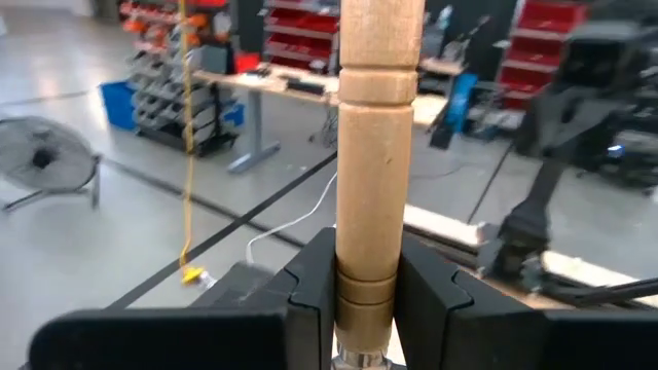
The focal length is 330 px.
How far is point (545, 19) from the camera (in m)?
3.666
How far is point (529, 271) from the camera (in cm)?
69.5
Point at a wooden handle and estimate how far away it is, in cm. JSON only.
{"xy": [382, 22], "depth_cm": 6.4}
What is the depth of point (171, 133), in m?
3.127
